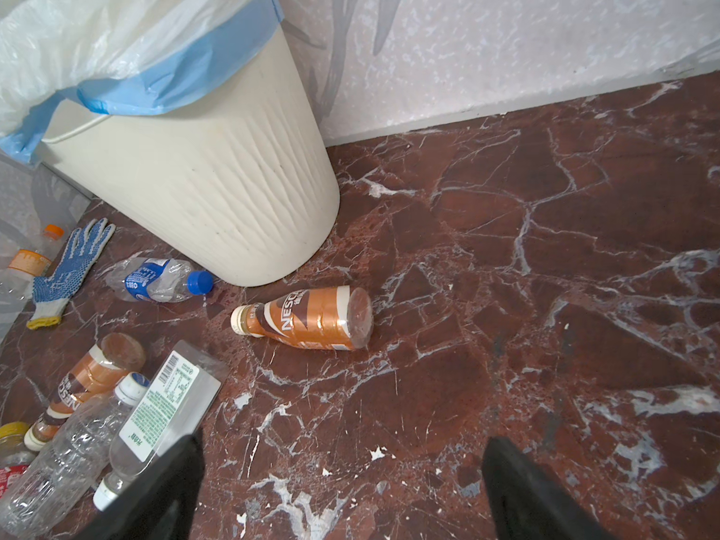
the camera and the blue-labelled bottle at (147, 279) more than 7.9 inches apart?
yes
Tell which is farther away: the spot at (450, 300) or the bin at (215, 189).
spot at (450, 300)
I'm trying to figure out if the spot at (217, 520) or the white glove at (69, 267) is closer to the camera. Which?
spot at (217, 520)
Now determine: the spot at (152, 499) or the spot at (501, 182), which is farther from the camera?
spot at (501, 182)
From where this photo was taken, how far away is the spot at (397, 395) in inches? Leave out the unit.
11.9
